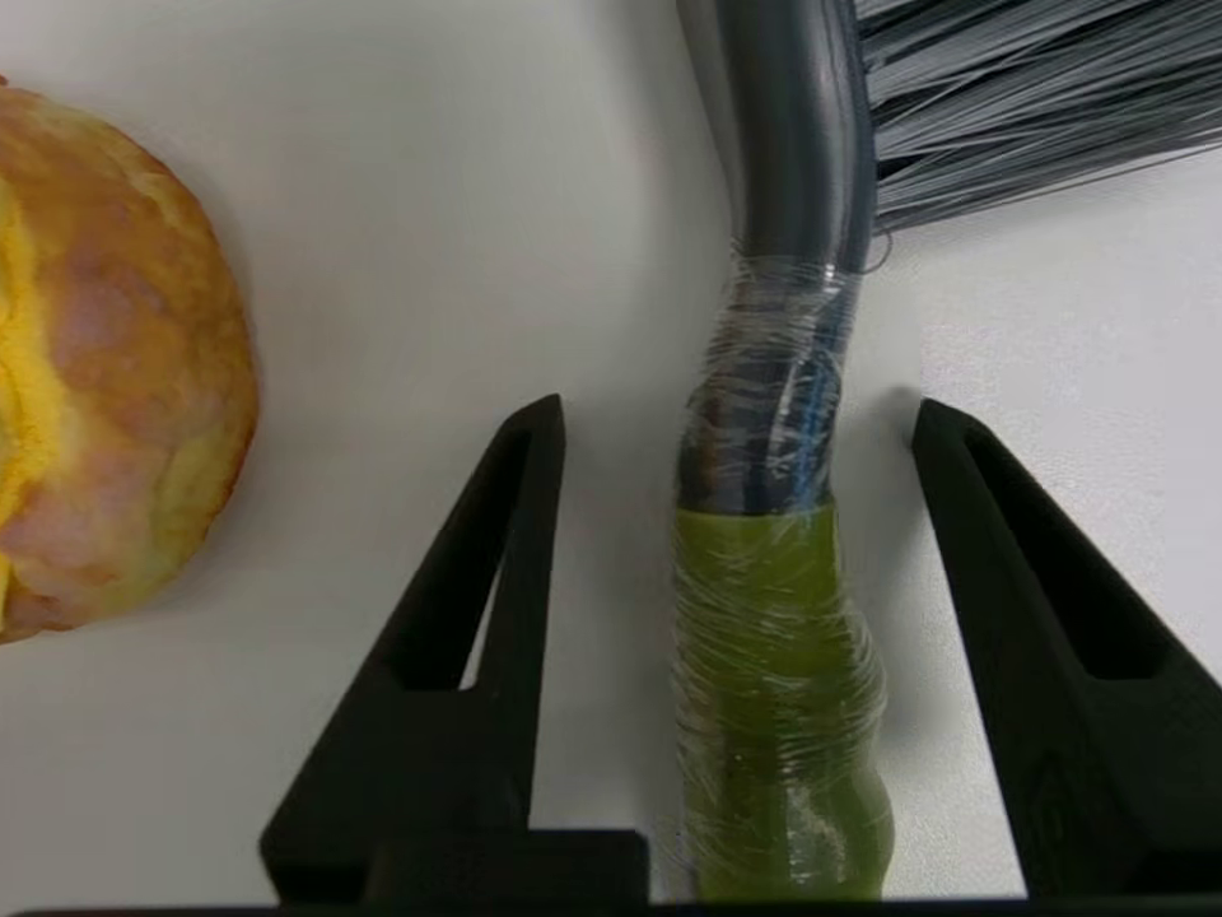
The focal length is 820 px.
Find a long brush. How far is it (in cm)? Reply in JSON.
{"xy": [910, 112], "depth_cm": 12.4}
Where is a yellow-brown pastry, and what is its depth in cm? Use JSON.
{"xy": [61, 383], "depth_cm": 9.3}
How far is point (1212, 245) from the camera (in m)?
0.129
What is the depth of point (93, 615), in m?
0.109
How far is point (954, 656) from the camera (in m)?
0.132
